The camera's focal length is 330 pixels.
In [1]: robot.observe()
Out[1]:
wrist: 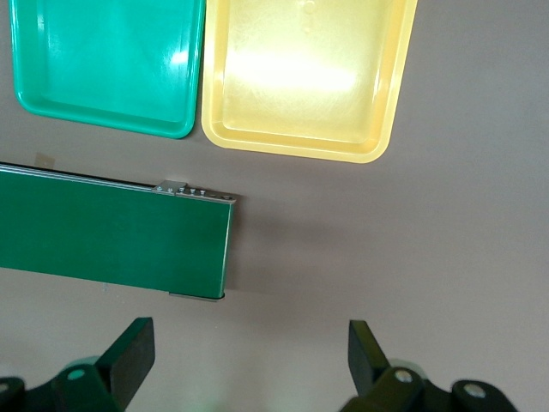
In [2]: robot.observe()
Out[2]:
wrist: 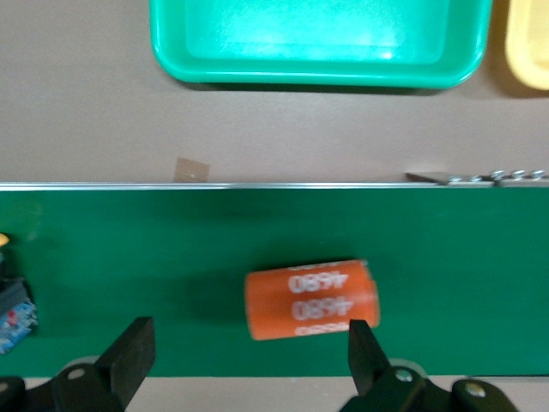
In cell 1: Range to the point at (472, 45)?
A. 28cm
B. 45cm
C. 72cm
B. 45cm
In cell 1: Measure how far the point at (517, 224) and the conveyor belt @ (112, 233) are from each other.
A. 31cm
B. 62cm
B. 62cm
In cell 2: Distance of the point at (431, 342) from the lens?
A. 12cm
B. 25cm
B. 25cm
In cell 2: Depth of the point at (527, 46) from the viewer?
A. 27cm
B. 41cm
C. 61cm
A. 27cm
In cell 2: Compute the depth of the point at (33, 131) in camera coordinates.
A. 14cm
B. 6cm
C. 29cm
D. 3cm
C. 29cm
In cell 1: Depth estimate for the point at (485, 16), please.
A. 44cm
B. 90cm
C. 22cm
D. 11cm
A. 44cm
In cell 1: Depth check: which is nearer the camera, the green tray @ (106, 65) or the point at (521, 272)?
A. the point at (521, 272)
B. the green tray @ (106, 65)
B. the green tray @ (106, 65)
